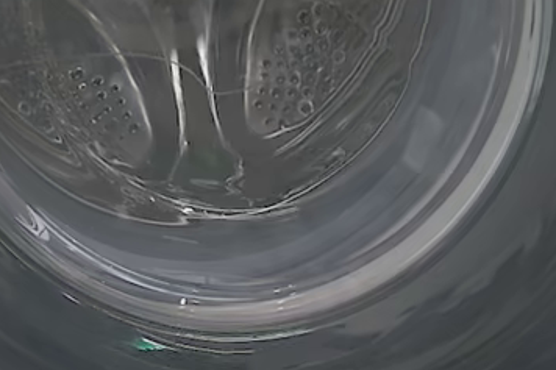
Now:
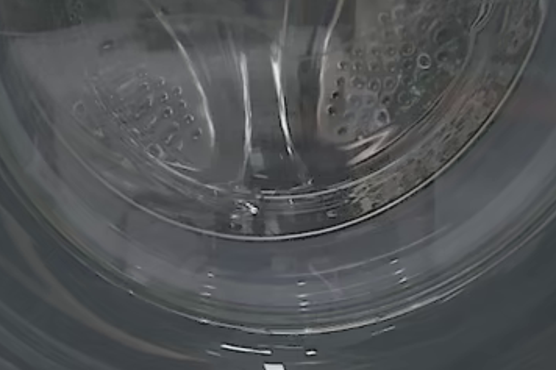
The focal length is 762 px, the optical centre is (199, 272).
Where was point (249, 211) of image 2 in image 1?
[188, 206]
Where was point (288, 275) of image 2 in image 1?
[217, 257]
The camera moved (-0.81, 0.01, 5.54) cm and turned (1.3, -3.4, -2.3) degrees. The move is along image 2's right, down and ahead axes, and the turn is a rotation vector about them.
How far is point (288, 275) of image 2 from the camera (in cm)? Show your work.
In image 1: (217, 257)
Lens distortion: small
With the camera's turn undone = (217, 257) rotated by (-1.3, 3.4, 2.3) degrees = (263, 276)
Parallax in x = 263 - 288 = -25 px
Pixels from centre = 263 - 199 = 64 px
Depth = (focal length × move right - pixels from centre × move ahead) / parallax = (762 × (-0.81) - 64 × 5.54) / (-25) = (-617.22 - 354.56) / (-25) = -971.78 / (-25) = 38.9 cm
